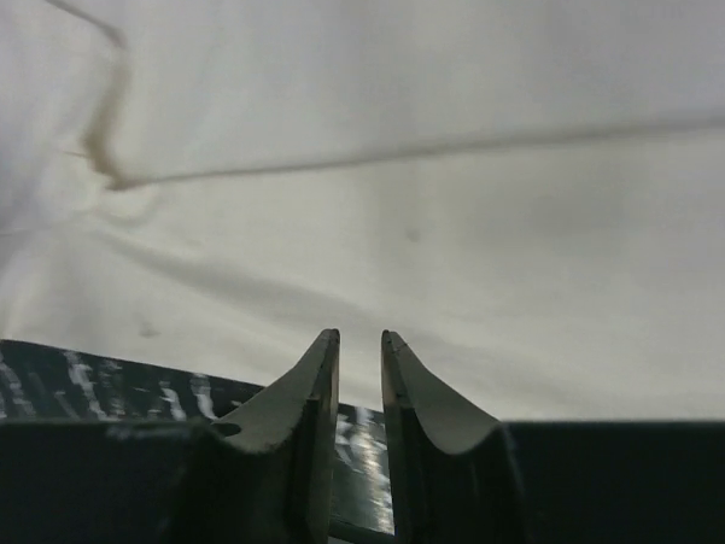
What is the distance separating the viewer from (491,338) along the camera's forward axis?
20.0 cm

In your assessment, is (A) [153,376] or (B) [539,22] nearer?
(B) [539,22]

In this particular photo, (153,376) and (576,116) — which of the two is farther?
(153,376)

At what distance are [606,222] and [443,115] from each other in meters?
0.070

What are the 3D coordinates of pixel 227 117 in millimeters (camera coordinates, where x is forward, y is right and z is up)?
(222, -63, 72)

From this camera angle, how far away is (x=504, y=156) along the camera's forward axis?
6.83 inches

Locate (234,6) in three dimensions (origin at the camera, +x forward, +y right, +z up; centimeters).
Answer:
(20.1, -5.4, 11.3)

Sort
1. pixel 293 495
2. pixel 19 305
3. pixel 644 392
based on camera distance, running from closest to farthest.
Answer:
pixel 293 495, pixel 644 392, pixel 19 305

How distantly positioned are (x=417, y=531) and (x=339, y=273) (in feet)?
0.495

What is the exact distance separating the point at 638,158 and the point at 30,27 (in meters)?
0.308

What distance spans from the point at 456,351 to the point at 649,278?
82 mm

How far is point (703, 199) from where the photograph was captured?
0.151m

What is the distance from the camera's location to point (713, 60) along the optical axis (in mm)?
139

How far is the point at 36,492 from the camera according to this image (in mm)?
31

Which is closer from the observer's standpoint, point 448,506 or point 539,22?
point 448,506

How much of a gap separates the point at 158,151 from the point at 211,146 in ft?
0.122

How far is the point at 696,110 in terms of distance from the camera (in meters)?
0.144

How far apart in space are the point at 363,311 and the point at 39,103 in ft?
0.758

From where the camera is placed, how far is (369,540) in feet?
0.946

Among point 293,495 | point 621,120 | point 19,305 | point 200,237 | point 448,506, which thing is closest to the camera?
point 448,506

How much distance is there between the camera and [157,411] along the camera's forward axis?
1.124ft

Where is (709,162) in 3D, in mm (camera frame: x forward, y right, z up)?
(147, 109, 35)

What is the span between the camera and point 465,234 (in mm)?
190
